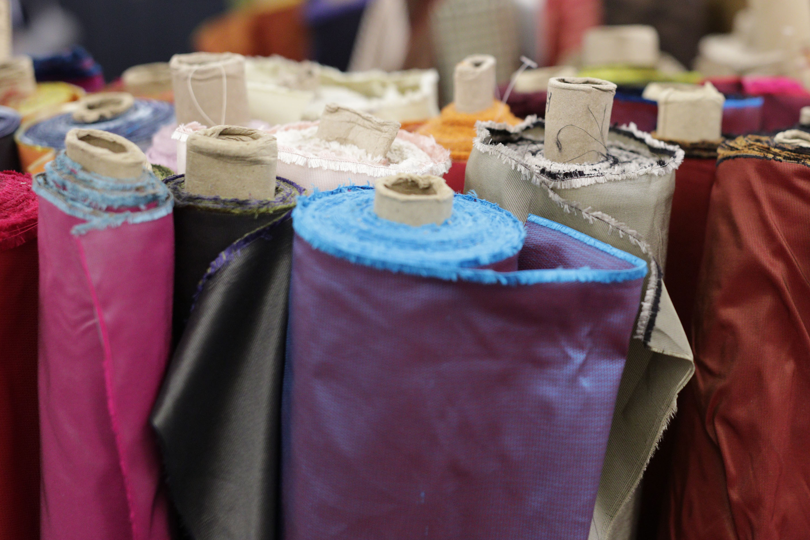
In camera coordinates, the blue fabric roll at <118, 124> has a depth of 1.075 m.
